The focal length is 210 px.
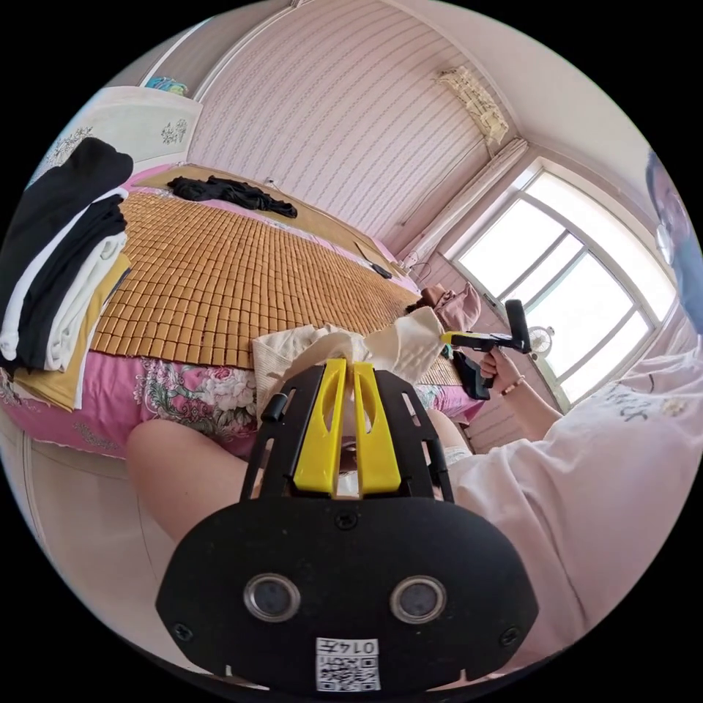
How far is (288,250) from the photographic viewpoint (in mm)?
869

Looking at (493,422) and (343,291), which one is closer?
(343,291)

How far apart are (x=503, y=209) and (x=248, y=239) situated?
2.937 metres

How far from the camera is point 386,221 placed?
7.315 ft

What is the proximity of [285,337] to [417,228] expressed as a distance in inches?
107.35

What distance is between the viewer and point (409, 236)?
8.112ft

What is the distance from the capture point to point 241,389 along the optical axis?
37.5 centimetres

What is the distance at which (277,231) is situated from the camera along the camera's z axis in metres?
0.936

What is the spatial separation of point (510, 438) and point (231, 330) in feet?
7.410

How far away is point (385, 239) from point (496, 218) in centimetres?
152.1

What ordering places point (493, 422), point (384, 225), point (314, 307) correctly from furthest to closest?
point (384, 225) > point (493, 422) > point (314, 307)

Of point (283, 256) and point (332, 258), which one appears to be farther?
point (332, 258)

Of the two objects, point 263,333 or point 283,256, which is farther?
point 283,256

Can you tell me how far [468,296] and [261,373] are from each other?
3.921ft

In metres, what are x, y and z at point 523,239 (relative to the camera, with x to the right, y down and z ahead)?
(1.984, -1.384, 1.689)

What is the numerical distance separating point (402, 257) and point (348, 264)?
170.0 cm

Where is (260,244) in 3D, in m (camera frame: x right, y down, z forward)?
(-0.396, -0.472, 0.738)

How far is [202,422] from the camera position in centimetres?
31.5

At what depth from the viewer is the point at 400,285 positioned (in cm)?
159.5

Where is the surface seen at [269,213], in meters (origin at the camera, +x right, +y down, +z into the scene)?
(-0.540, -0.917, 1.059)

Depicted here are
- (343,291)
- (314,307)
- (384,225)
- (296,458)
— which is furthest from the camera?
(384,225)

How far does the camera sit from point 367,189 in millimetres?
1836

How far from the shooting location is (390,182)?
5.940 feet
